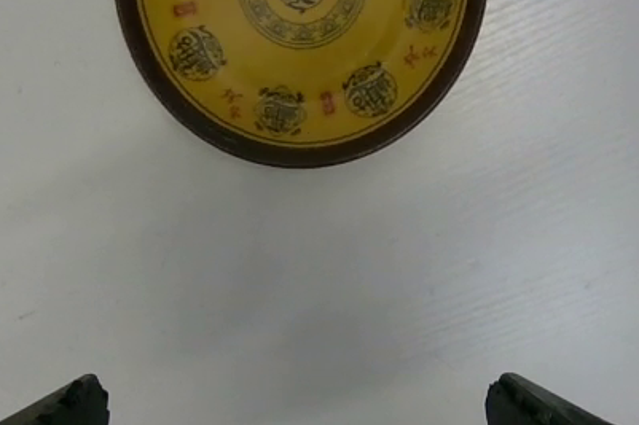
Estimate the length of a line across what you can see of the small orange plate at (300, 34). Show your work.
True size ≈ 14.6 cm
Edges: (125, 35), (477, 35)
Size in pixels = 477 - 125 = 352 px
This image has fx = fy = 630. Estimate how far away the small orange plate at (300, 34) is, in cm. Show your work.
Distance from the camera = focal length × true size / size in pixels = 630 × 14.6 / 352 = 26.1 cm
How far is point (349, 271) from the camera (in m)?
0.306
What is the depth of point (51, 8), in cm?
27.8
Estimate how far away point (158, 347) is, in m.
0.327
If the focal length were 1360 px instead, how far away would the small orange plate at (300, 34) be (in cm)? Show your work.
Distance from the camera = focal length × true size / size in pixels = 1360 × 14.6 / 352 = 56.4 cm
